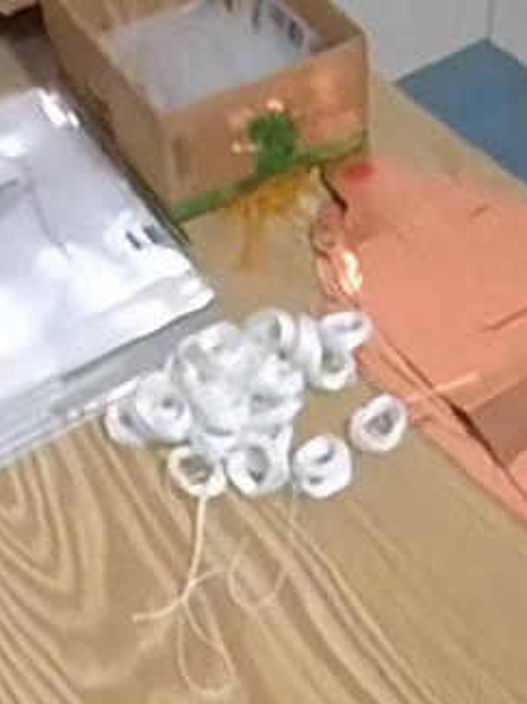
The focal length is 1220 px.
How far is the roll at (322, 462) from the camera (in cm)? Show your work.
Edge pixels: (323, 433), (323, 498)
Real span ≈ 2.9 cm
Span in pixels = 498 − 433 = 65 px
Depth = focal length × real span ÷ span in pixels = 1220 × 2.9 ÷ 65 = 54.4 cm
